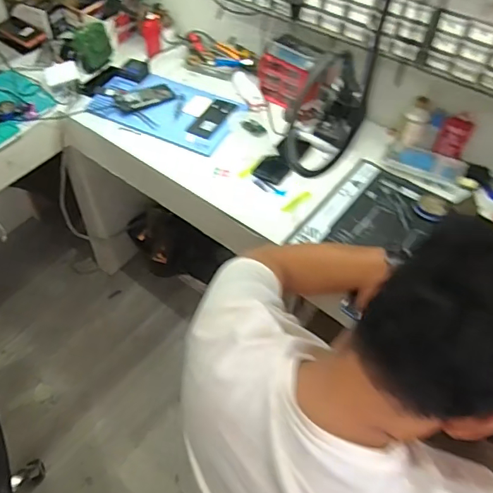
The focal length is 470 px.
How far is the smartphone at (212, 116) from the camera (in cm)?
123.2
